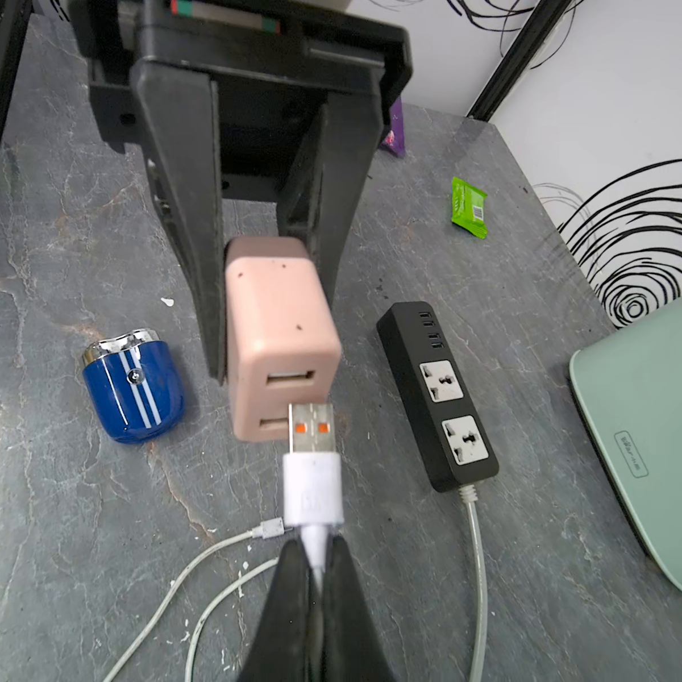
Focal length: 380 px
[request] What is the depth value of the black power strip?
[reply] Roughly 0.308 metres.
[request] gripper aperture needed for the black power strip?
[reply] Roughly 0.057 metres.
